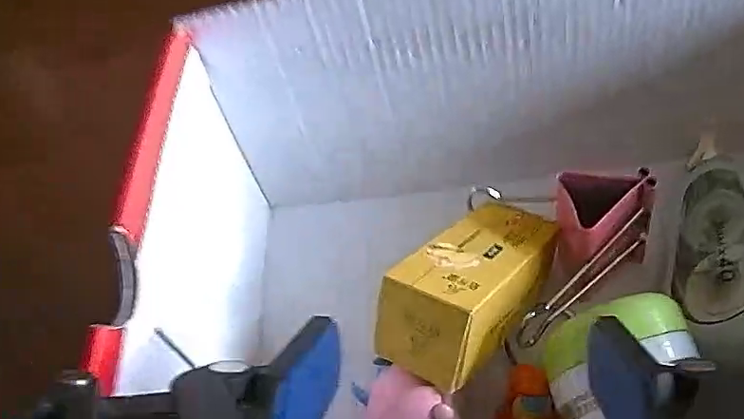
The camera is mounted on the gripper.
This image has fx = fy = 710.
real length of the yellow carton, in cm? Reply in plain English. The span of the yellow carton along its longest direction is 7.2 cm.
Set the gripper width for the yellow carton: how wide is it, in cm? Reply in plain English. Measured across, the yellow carton comes to 4.0 cm.
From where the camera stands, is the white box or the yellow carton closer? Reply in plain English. In this photo, of the white box and the yellow carton, the one closer to the camera is the yellow carton.
